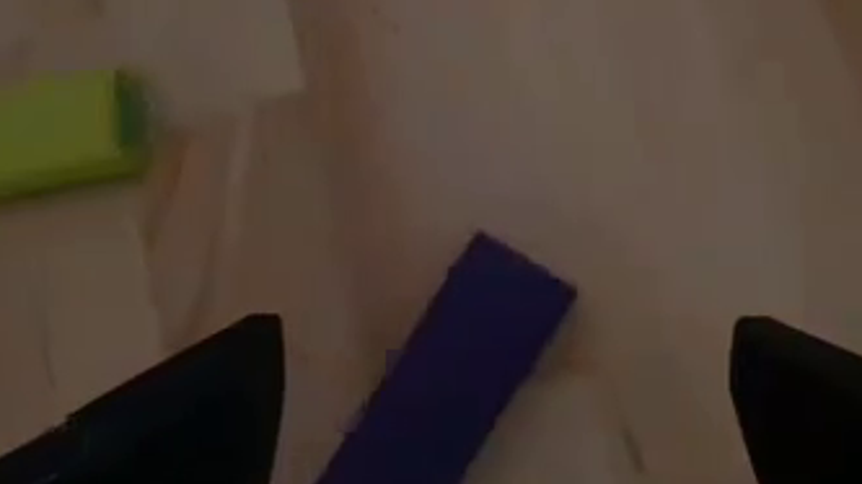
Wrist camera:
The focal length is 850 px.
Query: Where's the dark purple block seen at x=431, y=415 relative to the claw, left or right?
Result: left
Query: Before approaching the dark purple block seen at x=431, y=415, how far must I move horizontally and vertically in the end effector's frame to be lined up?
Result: 0.4 in to the left and 1.8 in down
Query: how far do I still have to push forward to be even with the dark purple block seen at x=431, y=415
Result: 1.9 in
